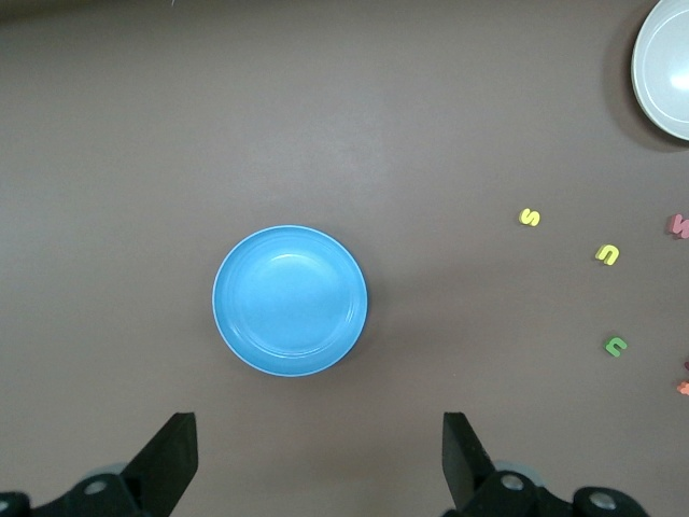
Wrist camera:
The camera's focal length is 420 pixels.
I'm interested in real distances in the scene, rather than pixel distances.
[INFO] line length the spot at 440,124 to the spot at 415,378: 0.340 m
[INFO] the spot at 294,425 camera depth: 0.578 m
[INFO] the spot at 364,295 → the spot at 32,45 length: 0.518 m
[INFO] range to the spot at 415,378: 0.573 m
